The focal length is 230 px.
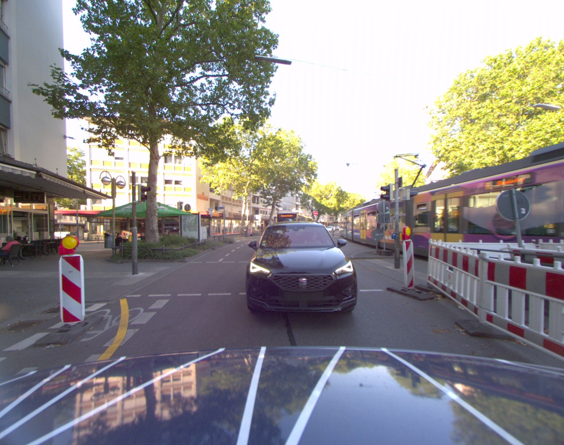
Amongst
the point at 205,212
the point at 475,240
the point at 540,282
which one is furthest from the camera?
the point at 205,212

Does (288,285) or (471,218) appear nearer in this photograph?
(288,285)

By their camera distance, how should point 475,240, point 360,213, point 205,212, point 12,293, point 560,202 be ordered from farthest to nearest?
point 205,212
point 360,213
point 475,240
point 560,202
point 12,293

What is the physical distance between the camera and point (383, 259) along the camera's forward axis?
35.0 feet

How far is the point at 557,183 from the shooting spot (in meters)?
5.75

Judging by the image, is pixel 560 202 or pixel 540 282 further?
pixel 560 202

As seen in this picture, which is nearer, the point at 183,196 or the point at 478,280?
the point at 478,280

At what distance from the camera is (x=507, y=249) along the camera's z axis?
678 centimetres

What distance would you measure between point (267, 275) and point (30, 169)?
9.97 m

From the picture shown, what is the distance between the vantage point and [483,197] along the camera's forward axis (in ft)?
24.8

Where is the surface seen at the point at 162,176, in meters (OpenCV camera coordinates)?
(-15.89, -6.07, 29.83)

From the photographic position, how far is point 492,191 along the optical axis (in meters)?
7.36

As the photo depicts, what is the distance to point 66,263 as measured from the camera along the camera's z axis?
988 centimetres

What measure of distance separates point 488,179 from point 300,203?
70.4 m

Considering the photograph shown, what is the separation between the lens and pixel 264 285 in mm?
3555

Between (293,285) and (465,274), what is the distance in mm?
2807

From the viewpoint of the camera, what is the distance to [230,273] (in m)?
8.15

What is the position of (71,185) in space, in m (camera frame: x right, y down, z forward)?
(-9.88, -1.73, 10.26)

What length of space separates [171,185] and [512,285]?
3303cm

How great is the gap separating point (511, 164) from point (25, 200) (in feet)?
63.9

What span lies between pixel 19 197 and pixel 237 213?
3707 cm

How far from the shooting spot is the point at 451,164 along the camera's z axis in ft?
103

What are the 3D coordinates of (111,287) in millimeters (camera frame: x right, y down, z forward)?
(-4835, 1838, 6184)
